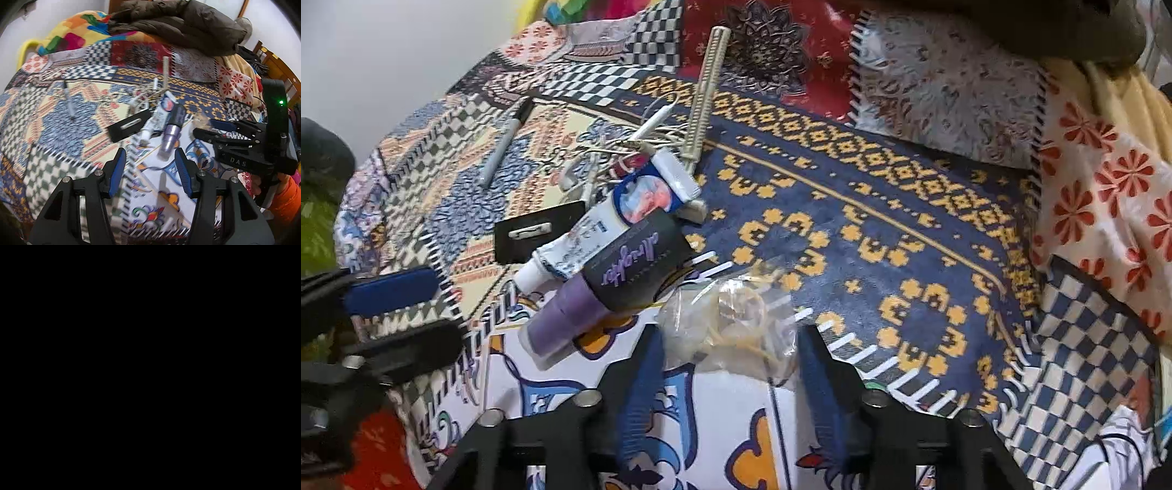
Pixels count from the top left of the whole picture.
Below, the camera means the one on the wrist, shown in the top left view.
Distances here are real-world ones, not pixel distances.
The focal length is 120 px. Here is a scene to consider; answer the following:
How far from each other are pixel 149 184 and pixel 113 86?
0.190m

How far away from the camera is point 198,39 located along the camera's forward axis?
0.864ft

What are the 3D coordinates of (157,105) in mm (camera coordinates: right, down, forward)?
(11, -27, 194)

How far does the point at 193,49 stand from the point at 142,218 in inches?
17.28

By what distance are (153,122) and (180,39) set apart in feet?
0.937

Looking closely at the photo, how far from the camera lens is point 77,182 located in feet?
0.204

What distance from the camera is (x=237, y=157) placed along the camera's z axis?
9.1cm

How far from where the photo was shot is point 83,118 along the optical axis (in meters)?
0.174

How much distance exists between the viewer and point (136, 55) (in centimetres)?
32.1

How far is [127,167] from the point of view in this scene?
0.148 meters

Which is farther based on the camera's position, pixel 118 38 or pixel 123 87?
pixel 118 38

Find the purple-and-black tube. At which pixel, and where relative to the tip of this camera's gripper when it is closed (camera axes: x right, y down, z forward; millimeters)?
[172, 128], offset (32, -24, 39)

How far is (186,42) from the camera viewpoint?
11.20 inches

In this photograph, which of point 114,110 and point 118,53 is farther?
point 118,53

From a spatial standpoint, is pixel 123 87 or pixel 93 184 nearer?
pixel 93 184

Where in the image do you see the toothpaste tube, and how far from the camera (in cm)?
(160, 115), 18.6 cm

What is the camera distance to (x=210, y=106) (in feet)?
0.803

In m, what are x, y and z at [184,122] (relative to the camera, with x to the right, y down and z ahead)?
(0.062, 0.001, 0.206)

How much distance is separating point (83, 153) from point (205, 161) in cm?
19.3
